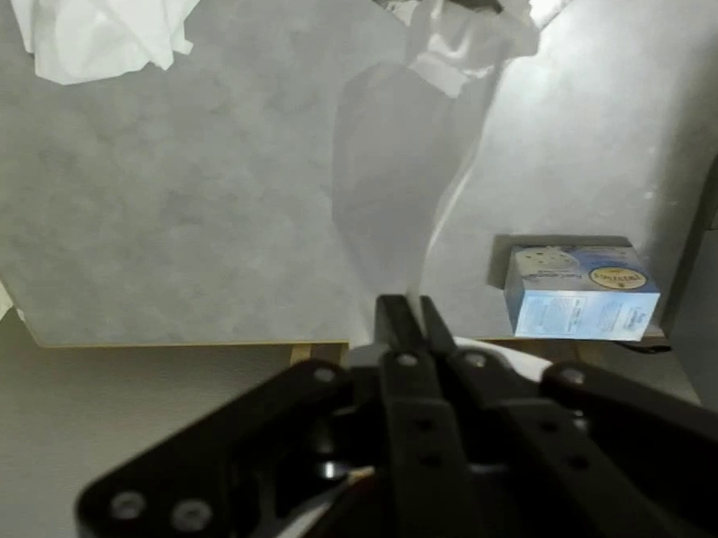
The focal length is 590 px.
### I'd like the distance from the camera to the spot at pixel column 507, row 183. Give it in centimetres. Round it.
64 cm.

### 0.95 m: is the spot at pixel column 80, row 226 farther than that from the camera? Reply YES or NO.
NO.

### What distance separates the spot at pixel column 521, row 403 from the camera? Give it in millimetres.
107 mm.

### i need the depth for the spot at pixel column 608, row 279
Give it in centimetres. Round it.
64 cm.

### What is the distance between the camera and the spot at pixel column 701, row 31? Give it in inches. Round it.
21 in.

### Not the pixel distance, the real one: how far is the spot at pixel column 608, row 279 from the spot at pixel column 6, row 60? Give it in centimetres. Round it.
66 cm.

